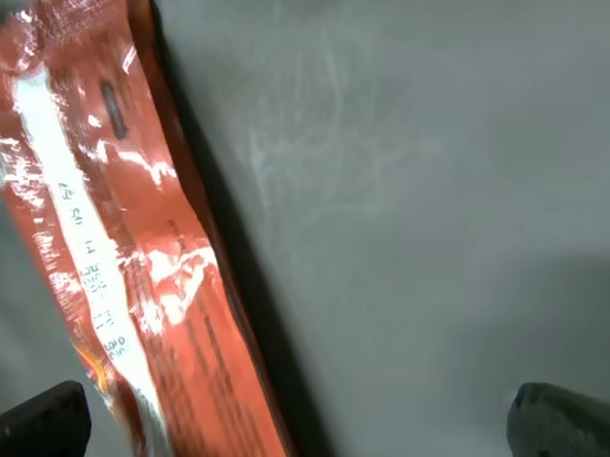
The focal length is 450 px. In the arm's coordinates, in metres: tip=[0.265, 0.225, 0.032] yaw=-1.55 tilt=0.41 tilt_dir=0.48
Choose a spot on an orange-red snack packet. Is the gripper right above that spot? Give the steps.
Orange-red snack packet: at (56, 87)
Where the gripper would land: (289, 409)
Error right in the picture ≈ -0.055 m
Error up in the picture ≈ 0.069 m
Picture right, in the arm's axes = (cos(yaw), sin(yaw)) = (cos(-1.55), sin(-1.55)) = (0.021, -1.000)
Picture up, in the arm's axes = (-sin(yaw), cos(yaw)) = (1.000, 0.021)
Move = error right × picture right + error up × picture up = -0.055 × (0.021, -1.000) + 0.069 × (1.000, 0.021) = (0.068, 0.056) m
Target = tip + move = (0.265, 0.225) + (0.068, 0.056) = (0.333, 0.281) m
Distance to move = √(0.068² + 0.056²) = 0.088 m
Lined up (within 0.02 m)? 0.088 ≥ 0.02, so no
